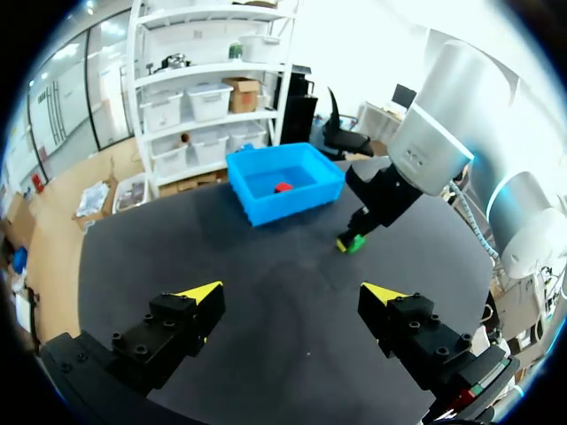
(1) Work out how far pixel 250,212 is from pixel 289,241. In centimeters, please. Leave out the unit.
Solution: 8.8
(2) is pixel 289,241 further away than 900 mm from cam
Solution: nope
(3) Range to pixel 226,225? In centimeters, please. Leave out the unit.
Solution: 34.5
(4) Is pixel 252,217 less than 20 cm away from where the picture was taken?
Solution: nope
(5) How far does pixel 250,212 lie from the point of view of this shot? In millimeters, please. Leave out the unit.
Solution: 331
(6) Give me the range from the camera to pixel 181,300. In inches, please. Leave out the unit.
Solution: 2.8
